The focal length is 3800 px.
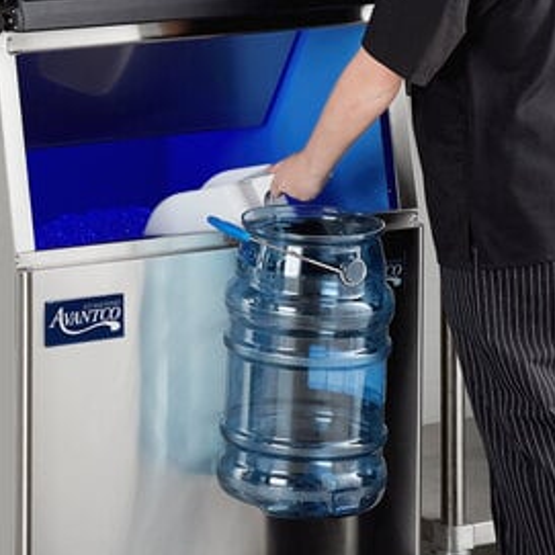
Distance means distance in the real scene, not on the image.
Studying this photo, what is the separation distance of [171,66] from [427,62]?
0.86m

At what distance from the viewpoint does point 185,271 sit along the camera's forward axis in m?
6.04

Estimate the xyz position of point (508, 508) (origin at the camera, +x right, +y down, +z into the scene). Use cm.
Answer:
(37, 37, 610)

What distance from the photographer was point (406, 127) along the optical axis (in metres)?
6.37

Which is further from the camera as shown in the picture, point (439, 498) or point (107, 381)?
point (439, 498)

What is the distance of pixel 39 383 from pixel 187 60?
747 millimetres

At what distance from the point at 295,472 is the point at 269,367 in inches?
6.8

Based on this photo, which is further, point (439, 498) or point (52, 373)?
point (439, 498)

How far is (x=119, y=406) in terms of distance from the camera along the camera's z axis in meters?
6.04

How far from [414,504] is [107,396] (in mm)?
714

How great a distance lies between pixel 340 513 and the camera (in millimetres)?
6184

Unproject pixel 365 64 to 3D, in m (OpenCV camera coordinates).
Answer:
(0.13, -0.32, 5.75)

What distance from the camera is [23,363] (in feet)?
19.3

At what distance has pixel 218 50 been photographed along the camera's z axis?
6417 millimetres

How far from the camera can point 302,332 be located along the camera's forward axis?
6105 millimetres

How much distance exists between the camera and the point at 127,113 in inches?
252

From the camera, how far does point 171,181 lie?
6482 millimetres

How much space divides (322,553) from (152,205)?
657 millimetres

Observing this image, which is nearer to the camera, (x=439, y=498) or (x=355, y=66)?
(x=355, y=66)

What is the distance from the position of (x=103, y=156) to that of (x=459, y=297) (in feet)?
2.42

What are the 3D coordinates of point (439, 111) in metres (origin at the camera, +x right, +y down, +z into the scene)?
(0.25, -0.25, 5.85)
